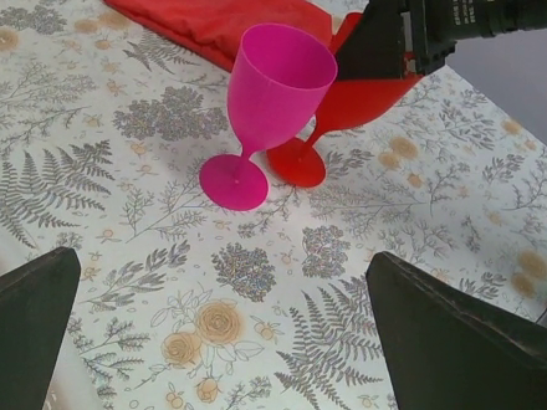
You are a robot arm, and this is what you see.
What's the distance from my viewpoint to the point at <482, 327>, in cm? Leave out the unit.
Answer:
9.1
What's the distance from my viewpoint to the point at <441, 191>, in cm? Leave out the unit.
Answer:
61.3
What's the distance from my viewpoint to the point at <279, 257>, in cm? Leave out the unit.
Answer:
47.3
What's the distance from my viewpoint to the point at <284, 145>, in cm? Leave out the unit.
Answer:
55.1
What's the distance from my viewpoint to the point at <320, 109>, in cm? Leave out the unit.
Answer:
47.2
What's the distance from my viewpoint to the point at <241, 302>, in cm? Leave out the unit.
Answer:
43.0
